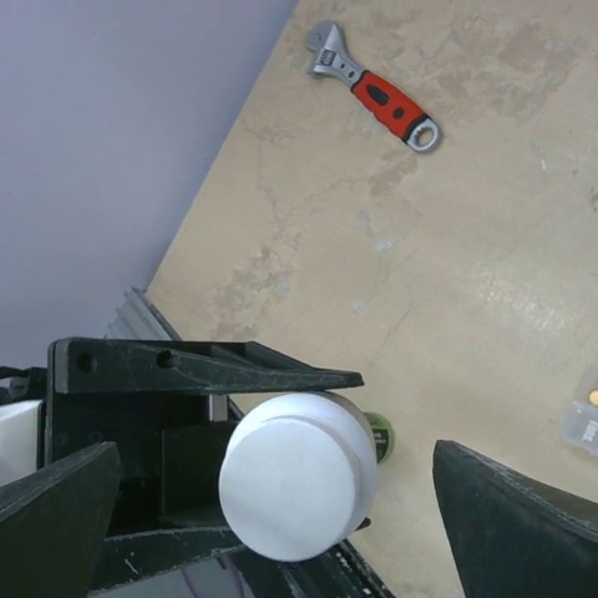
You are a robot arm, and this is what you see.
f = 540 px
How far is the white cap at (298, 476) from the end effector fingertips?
1.4 centimetres.
